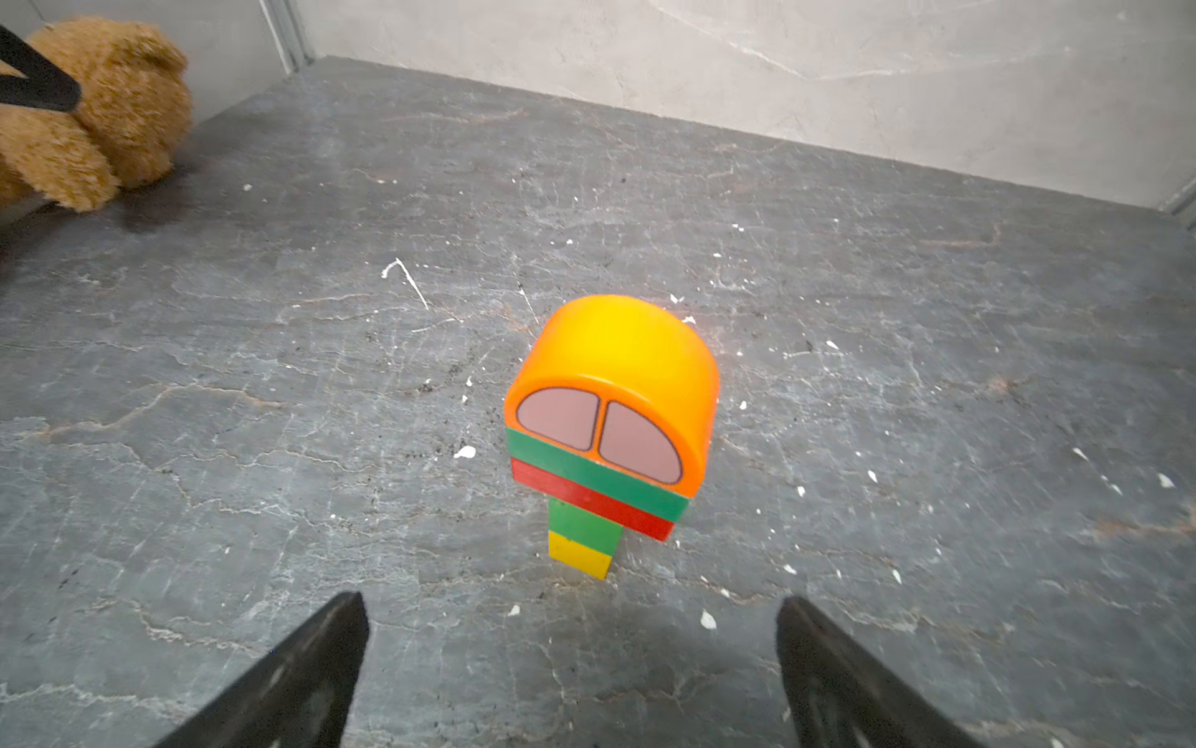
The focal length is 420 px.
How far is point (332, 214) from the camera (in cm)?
39.9
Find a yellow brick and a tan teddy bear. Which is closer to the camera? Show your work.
Yellow brick: at (592, 562), depth: about 21.0 cm
Tan teddy bear: at (81, 154), depth: about 32.0 cm
Compare the depths: 21.0 < 32.0
Closer to the camera: yellow brick
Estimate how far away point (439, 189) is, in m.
0.432
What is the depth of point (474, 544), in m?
0.230
